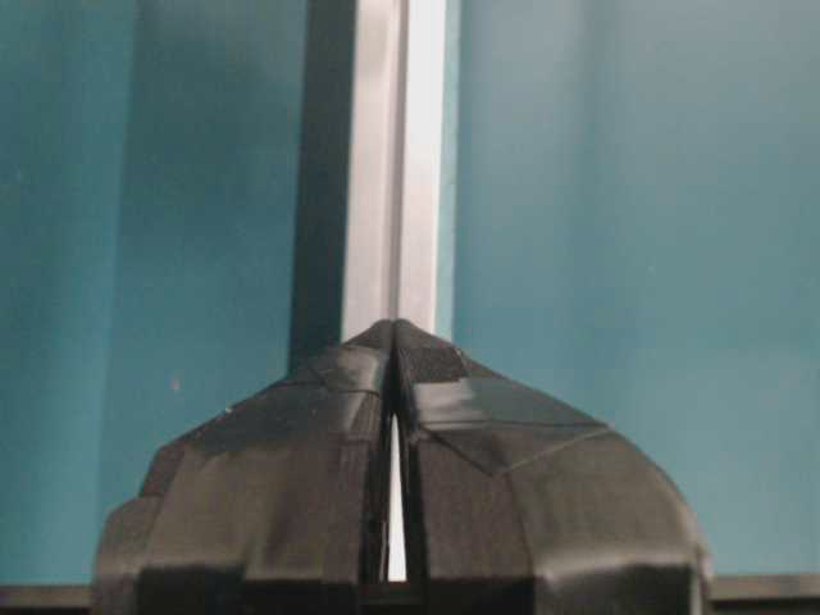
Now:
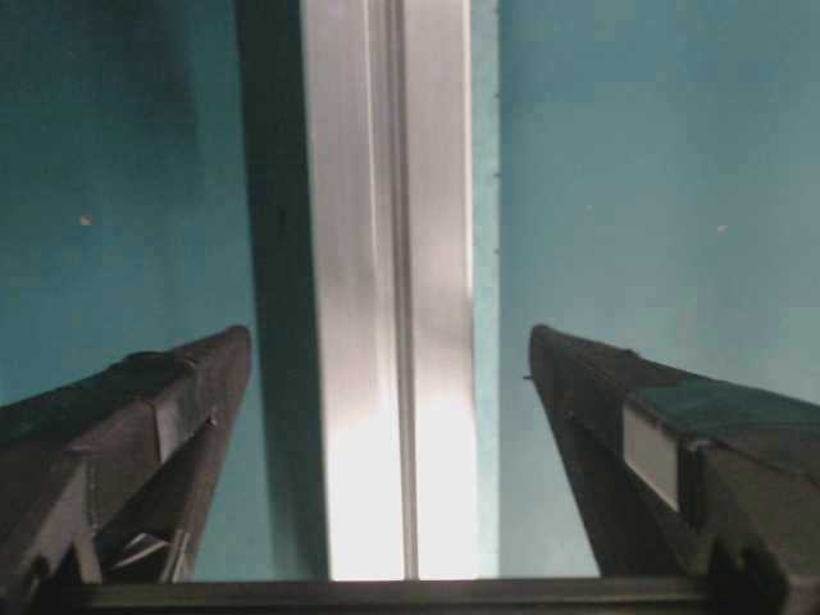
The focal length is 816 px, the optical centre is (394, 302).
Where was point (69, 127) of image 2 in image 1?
[178, 316]
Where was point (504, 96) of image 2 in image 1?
[455, 319]
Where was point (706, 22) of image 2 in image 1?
[579, 284]
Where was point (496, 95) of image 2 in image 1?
[451, 318]
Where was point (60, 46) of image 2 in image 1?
[182, 267]
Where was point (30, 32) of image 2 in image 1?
[164, 257]
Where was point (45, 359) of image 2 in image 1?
[131, 470]
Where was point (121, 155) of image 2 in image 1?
[208, 336]
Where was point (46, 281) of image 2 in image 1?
[143, 415]
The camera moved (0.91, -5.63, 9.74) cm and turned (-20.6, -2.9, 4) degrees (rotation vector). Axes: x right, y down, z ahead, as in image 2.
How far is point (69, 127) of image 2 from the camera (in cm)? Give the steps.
Same point in image 1: (178, 316)
Lens distortion: small
Without the rotation = (178, 316) rotated by (20.6, 2.9, -4) degrees = (202, 28)
Disparity in x = 202 − 69 = 133 px
Pixels from centre = 202 − 394 = -192 px
Depth = (focal length × move right − pixels from centre × move ahead) ÷ disparity = (816 × 0.91 − (-192) × 9.74) ÷ 133 = (742.56 − (-1870.08)) ÷ 133 = 2612.64 ÷ 133 = 19.6 cm
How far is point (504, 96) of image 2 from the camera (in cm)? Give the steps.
Same point in image 1: (455, 319)
Lens distortion: small
Without the rotation = (455, 319) rotated by (20.6, 2.9, -4) degrees = (492, 8)
Disparity in y = 8 − 96 = -88 px
Pixels from centre = 8 − 302 = -294 px
Depth = (focal length × move down − pixels from centre × move ahead) ÷ disparity = (816 × (-5.63) − (-294) × 9.74) ÷ (-88) = (-4594.08 − (-2863.56)) ÷ (-88) = -1730.52 ÷ (-88) = 19.7 cm
